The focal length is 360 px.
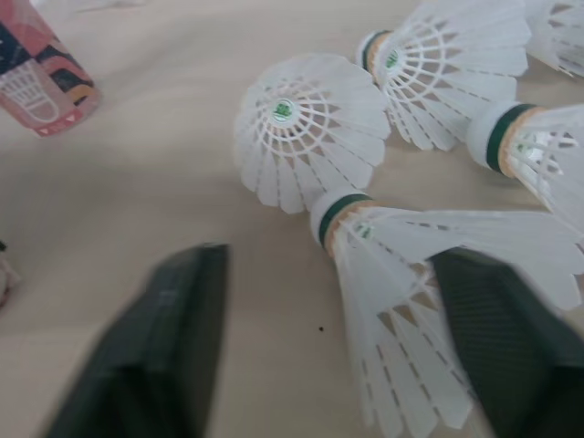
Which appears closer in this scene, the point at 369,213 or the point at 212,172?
the point at 369,213

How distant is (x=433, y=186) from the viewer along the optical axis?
14.2cm

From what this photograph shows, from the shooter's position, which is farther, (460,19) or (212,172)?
(212,172)

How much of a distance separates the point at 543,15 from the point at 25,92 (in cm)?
31.0

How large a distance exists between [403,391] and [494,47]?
0.443ft

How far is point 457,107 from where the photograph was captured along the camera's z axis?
0.489 feet

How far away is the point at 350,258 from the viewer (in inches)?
4.18

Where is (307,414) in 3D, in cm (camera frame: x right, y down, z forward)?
(0.4, 5.3, 9.8)

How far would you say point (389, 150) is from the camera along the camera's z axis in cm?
16.3

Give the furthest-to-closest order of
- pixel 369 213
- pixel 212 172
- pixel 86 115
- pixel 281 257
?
pixel 86 115, pixel 212 172, pixel 281 257, pixel 369 213

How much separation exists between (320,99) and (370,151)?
0.101 ft

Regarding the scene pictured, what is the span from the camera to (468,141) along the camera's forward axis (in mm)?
138

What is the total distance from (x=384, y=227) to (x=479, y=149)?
55 mm

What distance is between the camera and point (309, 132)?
15.8 centimetres

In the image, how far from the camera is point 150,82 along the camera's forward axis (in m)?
0.279

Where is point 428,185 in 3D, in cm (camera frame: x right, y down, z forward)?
(5.5, -1.4, 14.3)

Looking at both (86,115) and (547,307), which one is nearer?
(547,307)

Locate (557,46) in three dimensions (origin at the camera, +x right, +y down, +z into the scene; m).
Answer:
(0.110, -0.072, 0.147)

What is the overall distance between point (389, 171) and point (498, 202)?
1.76 inches

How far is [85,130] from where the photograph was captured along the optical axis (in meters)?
0.265

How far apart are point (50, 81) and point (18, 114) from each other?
37mm

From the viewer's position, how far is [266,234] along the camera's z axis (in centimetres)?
15.2

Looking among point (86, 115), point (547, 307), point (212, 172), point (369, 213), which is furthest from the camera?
point (86, 115)
